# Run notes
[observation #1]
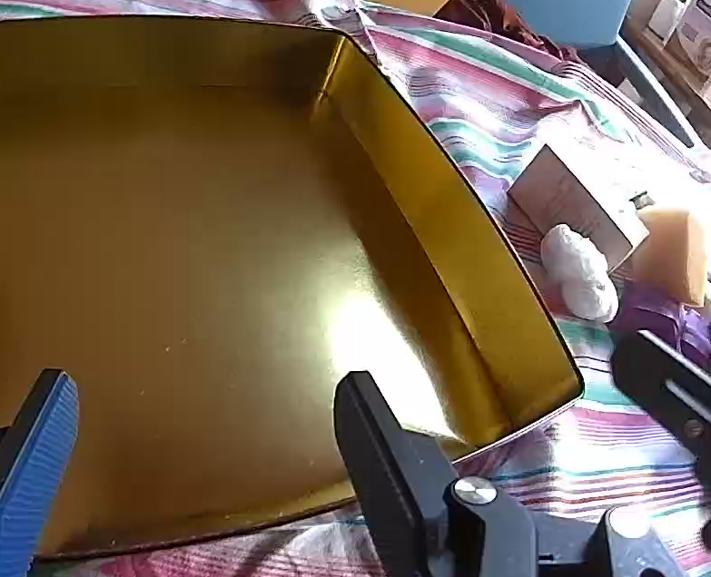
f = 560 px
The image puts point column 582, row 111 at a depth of fifty-six centimetres.
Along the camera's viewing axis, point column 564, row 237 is thirty-five centimetres out.
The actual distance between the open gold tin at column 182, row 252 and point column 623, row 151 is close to fifty-five centimetres.
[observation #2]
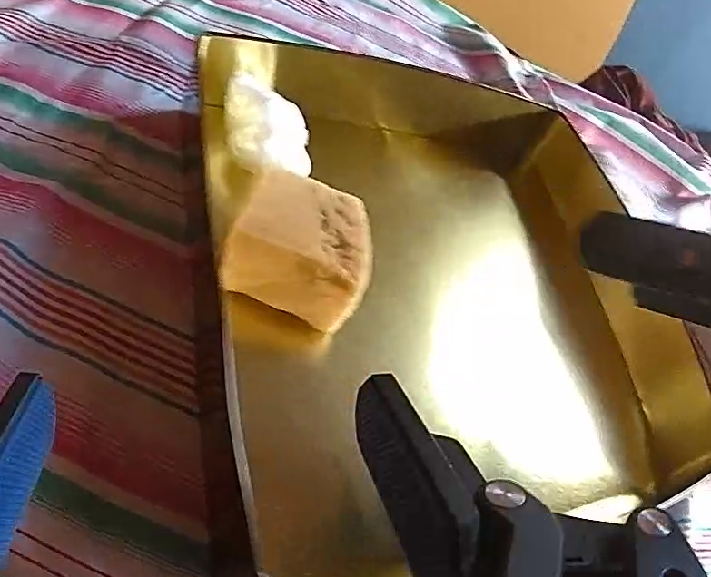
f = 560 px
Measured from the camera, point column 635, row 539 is eight centimetres away.
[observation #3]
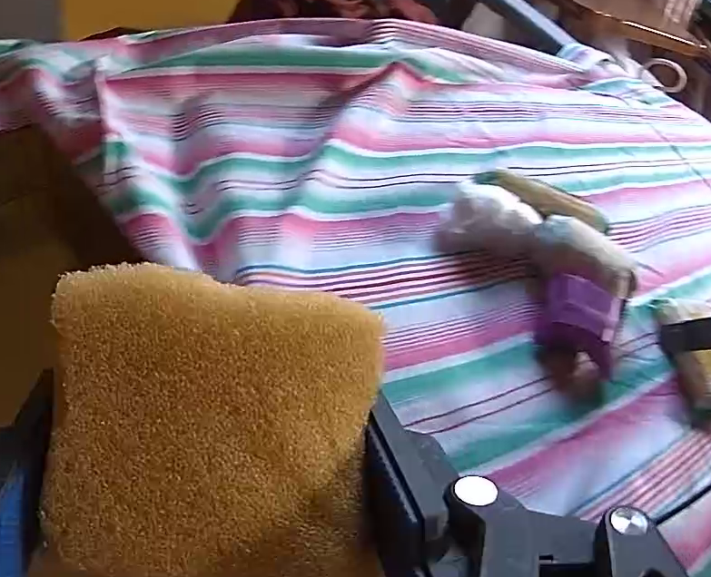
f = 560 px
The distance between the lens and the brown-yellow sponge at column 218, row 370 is nine centimetres.
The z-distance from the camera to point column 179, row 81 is forty-one centimetres.
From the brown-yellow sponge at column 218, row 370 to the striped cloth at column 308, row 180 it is twenty-seven centimetres.
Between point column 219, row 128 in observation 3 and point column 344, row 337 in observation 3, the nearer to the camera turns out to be point column 344, row 337 in observation 3.
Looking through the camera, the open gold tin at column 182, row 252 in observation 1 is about twenty-six centimetres away.
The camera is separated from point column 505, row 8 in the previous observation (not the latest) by ninety-four centimetres.
